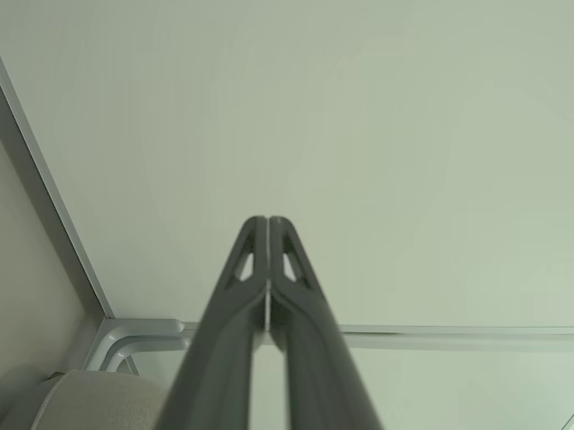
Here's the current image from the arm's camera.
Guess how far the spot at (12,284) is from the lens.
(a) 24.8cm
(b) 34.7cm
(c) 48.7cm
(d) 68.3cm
(d) 68.3cm
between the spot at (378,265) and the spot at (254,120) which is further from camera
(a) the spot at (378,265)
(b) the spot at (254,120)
(a) the spot at (378,265)
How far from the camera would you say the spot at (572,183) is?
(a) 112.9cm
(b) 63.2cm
(b) 63.2cm
